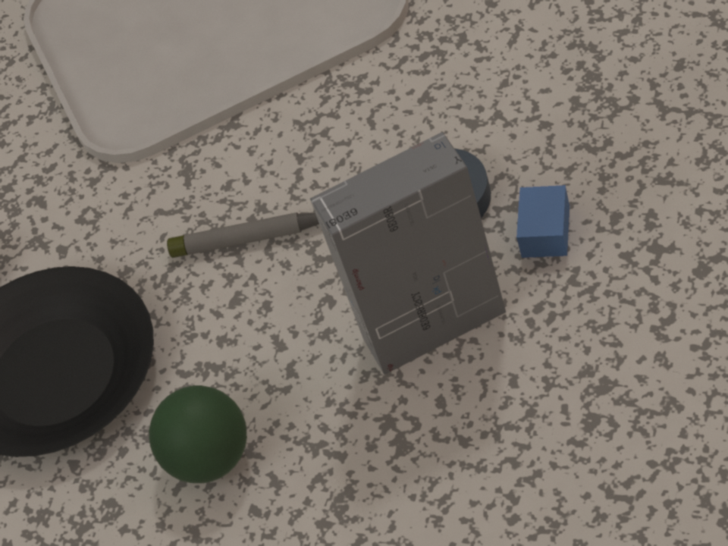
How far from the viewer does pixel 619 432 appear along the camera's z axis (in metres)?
1.298

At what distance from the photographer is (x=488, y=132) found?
1472 mm

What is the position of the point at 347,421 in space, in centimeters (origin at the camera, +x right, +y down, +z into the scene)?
(-1.1, 10.2, 134.8)

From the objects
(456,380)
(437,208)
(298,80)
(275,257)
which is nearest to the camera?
(437,208)

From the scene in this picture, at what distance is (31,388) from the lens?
1.417 m

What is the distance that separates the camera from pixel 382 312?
51.63 inches

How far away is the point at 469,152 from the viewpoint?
144.0 cm

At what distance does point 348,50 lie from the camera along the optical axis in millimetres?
1538

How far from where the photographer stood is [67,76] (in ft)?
5.239

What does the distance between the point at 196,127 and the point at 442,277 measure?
307 mm

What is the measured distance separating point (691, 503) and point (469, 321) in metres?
0.208

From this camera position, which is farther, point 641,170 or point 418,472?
point 641,170

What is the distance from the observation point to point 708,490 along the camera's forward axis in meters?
1.259

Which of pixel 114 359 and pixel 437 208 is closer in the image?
pixel 437 208

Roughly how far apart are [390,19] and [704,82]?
25.7cm

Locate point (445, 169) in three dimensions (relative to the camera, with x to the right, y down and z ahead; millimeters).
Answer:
(52, -66, 1244)

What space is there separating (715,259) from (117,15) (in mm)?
562
